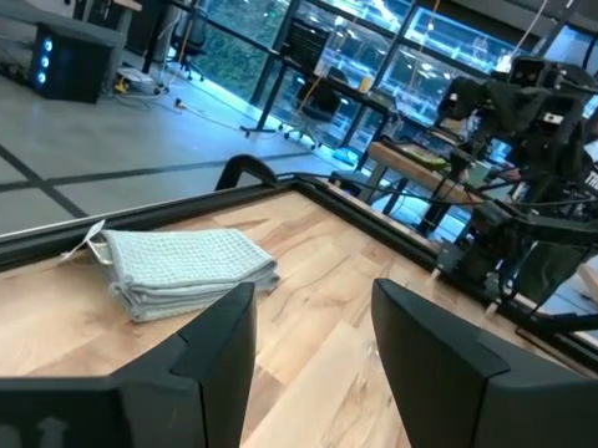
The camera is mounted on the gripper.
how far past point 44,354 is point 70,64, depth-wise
Around 272 centimetres.
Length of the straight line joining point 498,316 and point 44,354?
Around 68 centimetres.
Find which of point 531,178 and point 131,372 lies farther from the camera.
Point 531,178.
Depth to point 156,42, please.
Around 469 centimetres.
